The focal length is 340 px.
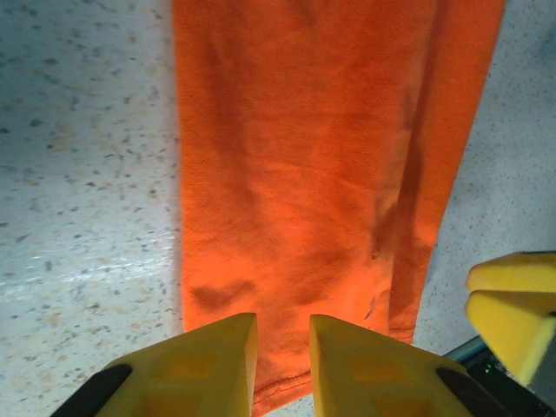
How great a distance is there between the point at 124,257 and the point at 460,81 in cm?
22.0

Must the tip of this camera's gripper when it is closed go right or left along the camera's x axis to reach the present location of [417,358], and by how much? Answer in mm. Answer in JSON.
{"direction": "right", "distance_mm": 26}

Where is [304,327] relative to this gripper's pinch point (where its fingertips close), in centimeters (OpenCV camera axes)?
(1.5, 3.8, 11.2)

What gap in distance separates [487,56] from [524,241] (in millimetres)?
244

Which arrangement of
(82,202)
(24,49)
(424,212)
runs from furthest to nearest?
(424,212)
(82,202)
(24,49)

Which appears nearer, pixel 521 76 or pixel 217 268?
pixel 217 268

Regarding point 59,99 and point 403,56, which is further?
point 403,56

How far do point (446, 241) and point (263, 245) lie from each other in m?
0.183

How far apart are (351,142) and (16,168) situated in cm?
14.0

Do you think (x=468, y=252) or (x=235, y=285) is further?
(x=468, y=252)

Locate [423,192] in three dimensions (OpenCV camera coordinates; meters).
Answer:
(0.100, -0.011, 0.232)

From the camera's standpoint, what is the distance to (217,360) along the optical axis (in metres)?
0.067

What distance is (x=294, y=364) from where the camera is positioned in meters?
0.213

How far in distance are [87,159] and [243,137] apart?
0.199 feet

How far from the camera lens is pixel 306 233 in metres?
0.183

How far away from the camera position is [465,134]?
0.766 ft

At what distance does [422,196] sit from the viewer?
0.763 feet

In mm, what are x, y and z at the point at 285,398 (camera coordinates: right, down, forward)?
(5, 125, 220)

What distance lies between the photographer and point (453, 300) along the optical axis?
0.324 metres

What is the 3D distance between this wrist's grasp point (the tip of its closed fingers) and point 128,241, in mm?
82

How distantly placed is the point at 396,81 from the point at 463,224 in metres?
0.171

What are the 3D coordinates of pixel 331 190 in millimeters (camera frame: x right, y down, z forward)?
(28, -9, 178)

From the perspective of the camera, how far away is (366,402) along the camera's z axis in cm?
5.6

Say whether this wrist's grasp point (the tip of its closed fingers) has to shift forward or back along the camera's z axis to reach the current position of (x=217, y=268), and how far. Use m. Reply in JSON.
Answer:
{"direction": "forward", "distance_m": 0.068}

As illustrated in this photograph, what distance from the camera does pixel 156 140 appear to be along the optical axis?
0.133 metres

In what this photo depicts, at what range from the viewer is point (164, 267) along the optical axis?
0.153 metres

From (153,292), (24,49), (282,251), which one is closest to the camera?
(24,49)
